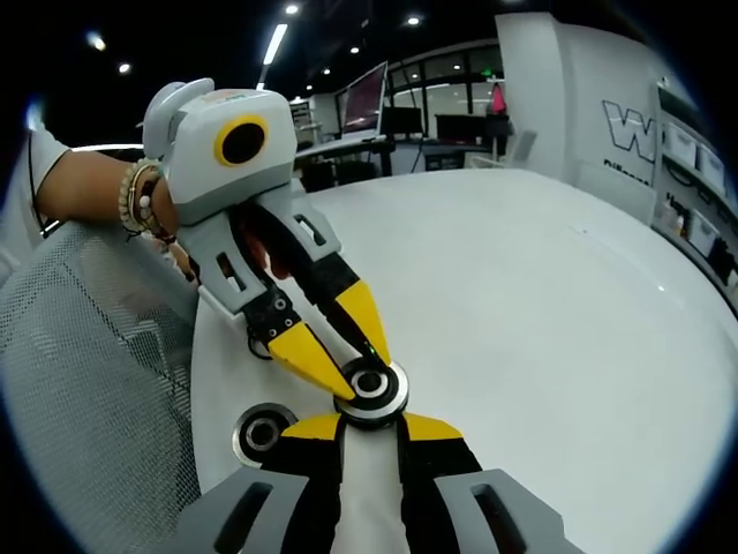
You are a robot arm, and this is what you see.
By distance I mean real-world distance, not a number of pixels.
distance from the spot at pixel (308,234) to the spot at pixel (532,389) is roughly 17 centimeters
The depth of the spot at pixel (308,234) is 13 centimeters.
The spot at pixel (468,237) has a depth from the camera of 29 centimeters.
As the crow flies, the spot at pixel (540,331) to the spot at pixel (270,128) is 23 centimeters.
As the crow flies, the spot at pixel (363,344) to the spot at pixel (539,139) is 226 centimeters.
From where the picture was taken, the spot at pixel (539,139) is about 137 centimeters away.
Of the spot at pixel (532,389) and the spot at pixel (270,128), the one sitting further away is the spot at pixel (532,389).
